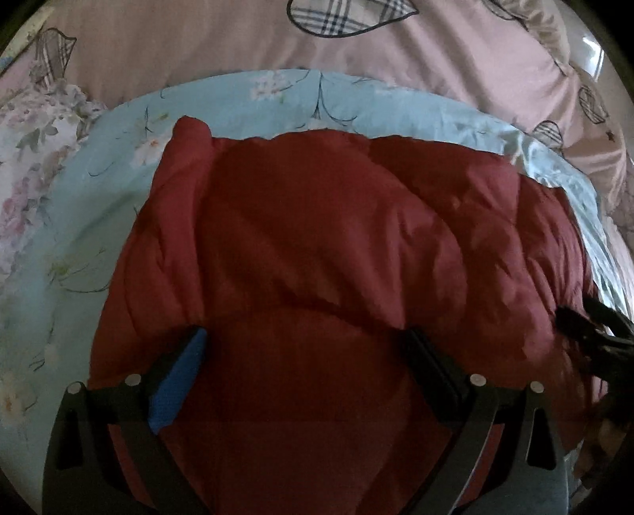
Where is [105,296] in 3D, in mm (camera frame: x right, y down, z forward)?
(-197, 36, 180)

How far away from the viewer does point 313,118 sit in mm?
285

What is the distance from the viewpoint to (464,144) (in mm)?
296

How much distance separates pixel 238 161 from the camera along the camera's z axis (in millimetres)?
139

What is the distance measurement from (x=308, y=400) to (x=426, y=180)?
14.3 cm

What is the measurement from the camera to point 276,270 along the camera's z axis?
0.340ft

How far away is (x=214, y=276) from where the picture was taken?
0.352ft

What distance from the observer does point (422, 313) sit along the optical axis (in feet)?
0.331

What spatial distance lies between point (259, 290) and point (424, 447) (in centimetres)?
10.1

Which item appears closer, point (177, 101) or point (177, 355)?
point (177, 355)

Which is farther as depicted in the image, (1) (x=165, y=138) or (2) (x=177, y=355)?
(1) (x=165, y=138)

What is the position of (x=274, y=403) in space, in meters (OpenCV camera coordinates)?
(-0.012, 0.057, 0.085)

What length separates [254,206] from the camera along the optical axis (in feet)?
0.390

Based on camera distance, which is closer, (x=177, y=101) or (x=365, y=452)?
(x=365, y=452)

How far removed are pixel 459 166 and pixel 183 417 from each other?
0.720ft

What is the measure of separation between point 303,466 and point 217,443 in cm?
3.7

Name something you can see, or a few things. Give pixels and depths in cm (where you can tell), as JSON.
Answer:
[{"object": "pale blue floral sheet", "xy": [79, 238]}, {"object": "red padded garment", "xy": [317, 254], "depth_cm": 10.5}]

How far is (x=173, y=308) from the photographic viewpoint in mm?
98
